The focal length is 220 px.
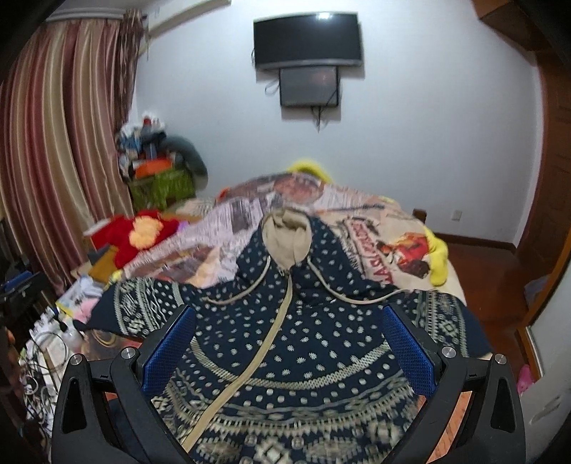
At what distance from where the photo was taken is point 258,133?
4.841 feet

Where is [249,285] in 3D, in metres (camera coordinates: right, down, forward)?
(-0.078, 0.093, 0.444)

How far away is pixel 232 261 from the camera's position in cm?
53.0

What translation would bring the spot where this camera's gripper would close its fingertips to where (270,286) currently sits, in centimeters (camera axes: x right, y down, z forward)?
(-3.5, 5.4, 29.6)

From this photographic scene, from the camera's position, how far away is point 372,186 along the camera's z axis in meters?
1.483

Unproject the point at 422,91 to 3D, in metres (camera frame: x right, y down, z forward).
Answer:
(0.904, -1.006, 1.013)

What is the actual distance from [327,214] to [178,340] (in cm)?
64.7

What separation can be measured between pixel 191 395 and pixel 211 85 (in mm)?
1854

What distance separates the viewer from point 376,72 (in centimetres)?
104.3

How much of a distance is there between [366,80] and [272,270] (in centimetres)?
139.9

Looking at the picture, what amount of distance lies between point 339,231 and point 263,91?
52.26 inches

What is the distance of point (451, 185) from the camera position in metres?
1.283

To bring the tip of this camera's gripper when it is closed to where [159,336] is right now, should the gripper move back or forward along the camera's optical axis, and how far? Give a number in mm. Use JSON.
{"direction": "back", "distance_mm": 48}

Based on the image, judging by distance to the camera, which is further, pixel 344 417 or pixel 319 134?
pixel 319 134

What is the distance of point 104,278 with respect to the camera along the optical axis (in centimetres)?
57.4

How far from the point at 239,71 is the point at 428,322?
1768 mm

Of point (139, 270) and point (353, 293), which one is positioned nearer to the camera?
point (353, 293)

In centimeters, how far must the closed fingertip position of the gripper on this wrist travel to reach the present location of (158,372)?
8.5

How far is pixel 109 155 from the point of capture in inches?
49.62

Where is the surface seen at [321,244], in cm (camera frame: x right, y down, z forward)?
(7.1, 0.8, 46.0)

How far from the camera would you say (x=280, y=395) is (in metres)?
0.213

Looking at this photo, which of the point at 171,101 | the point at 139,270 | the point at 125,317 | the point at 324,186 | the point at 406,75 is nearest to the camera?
the point at 125,317

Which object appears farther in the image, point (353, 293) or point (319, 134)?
point (319, 134)

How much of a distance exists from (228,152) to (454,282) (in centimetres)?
166.8

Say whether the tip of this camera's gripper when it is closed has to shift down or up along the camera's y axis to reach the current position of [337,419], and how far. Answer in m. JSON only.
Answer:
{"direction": "down", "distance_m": 0.149}

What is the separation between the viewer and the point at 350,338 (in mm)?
301

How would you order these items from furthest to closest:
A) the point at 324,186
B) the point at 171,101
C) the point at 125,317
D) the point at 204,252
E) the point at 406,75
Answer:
the point at 171,101, the point at 406,75, the point at 324,186, the point at 204,252, the point at 125,317
